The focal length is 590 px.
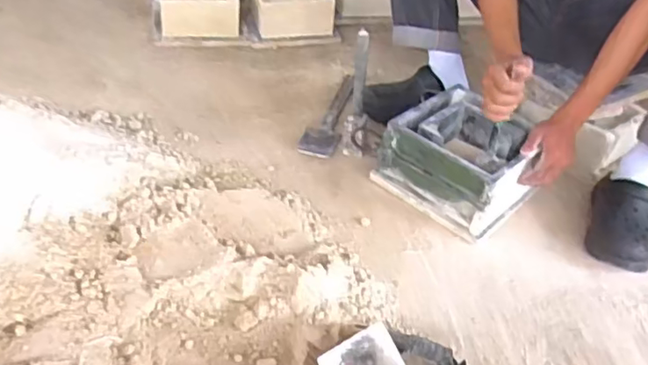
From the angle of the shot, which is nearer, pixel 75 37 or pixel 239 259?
pixel 239 259

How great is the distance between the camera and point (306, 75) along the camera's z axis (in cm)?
142.9

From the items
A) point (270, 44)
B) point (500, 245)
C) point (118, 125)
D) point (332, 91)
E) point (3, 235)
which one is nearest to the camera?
point (3, 235)

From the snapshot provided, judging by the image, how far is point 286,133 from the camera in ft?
4.163

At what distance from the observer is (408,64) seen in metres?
1.469

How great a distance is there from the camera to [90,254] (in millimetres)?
880

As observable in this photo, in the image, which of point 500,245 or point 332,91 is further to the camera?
point 332,91

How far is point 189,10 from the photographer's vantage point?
4.948 feet

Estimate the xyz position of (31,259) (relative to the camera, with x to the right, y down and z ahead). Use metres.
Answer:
(-0.412, 0.108, 0.833)

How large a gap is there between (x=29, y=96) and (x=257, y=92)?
489 millimetres

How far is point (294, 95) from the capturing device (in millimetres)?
1380

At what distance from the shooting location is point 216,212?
3.283 feet

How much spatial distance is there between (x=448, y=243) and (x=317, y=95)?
518 millimetres

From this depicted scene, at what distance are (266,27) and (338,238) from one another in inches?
30.04

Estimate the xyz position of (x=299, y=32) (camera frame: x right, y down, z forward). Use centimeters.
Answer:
(-6.4, -39.5, 156.0)

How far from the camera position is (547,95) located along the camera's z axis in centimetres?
122.6

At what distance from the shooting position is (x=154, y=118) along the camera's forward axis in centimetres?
128.8

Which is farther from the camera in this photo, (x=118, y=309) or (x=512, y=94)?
(x=512, y=94)

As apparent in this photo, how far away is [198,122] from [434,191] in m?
0.560

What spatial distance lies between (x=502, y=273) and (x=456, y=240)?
9.3 cm

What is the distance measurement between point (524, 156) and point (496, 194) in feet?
0.264

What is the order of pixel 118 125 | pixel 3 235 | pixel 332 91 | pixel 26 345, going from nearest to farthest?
pixel 26 345, pixel 3 235, pixel 118 125, pixel 332 91

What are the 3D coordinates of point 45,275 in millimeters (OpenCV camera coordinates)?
(-390, 131, 828)
